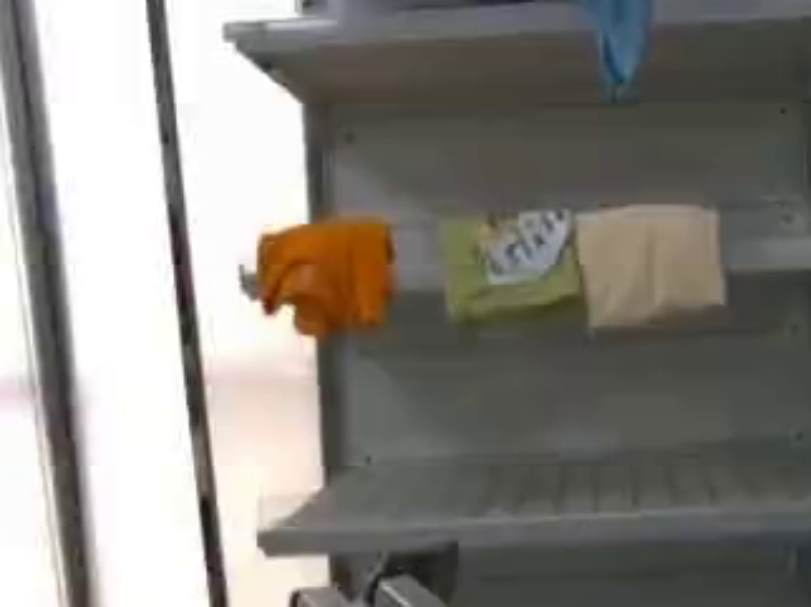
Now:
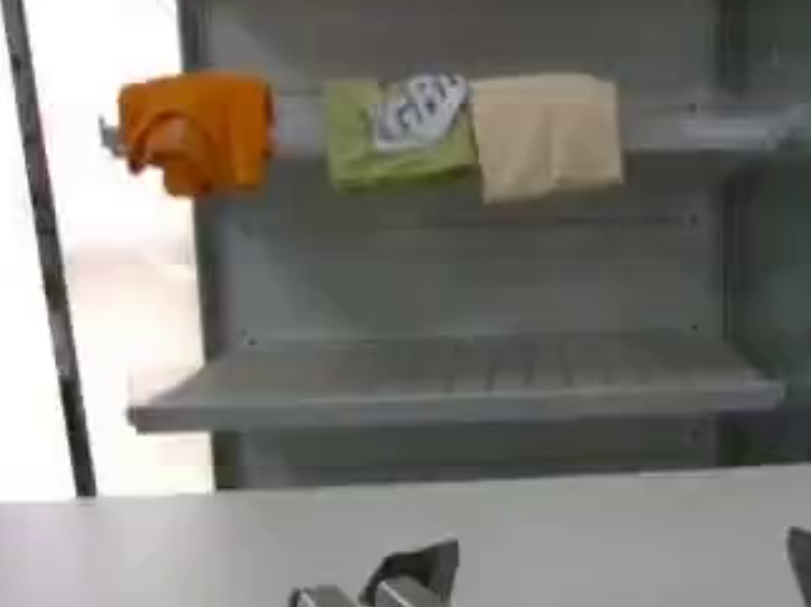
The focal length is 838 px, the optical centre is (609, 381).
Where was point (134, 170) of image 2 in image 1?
[269, 310]
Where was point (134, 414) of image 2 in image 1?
[262, 538]
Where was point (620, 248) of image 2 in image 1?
[722, 361]
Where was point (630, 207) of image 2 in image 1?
[729, 320]
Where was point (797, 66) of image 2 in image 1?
out of view
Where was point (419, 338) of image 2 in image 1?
[526, 454]
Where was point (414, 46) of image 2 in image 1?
[519, 179]
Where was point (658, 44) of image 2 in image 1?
[752, 163]
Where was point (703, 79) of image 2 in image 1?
[798, 194]
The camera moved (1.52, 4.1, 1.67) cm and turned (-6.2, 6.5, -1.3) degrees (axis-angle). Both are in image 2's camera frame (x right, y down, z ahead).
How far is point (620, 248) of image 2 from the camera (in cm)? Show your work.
Match in image 1: (722, 361)
Lens distortion: small
With the camera's turn undone = (722, 361) rotated by (6.2, -6.5, 1.3) degrees = (628, 272)
Parallax in y = 272 - 248 = 24 px
Pixels from centre = 272 - 381 = -109 px
Depth = (focal length × move down - pixels from centre × move ahead) / parallax = (838 × 4.1 - (-109) × 1.67) / 24 = (3435.8 - (-182.03)) / 24 = 3617.83 / 24 = 150.7 cm
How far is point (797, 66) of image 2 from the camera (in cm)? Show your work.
Match in image 1: out of view, so can't triangulate
Depth ≈ 111.3 cm
